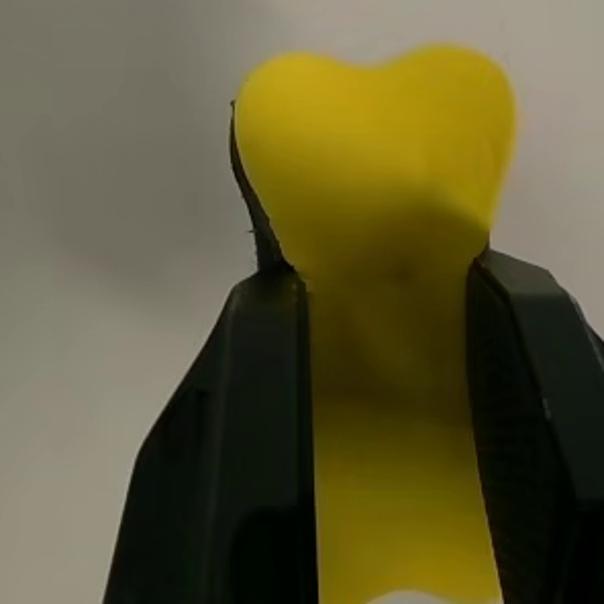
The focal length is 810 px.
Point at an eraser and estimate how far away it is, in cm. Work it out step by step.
Pixel: (380, 215)
Endpoints: (370, 65), (401, 591)
Apparent span = √((401 − 370)² + (591 − 65)²) = 527 px
True span ≈ 6.1 cm
Depth = focal length × true span ÷ apparent span = 810 × 6.1 ÷ 527 = 9.4 cm
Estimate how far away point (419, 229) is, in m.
0.09
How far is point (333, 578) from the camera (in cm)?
9.1
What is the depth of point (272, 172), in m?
0.09
